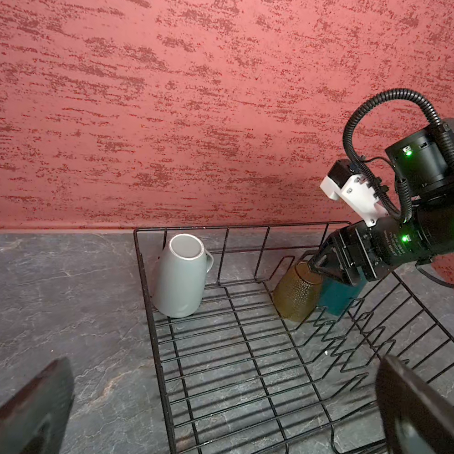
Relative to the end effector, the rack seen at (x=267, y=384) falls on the right.
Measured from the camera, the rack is 0.458 meters away.
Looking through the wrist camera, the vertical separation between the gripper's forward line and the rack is 0.348 meters down.
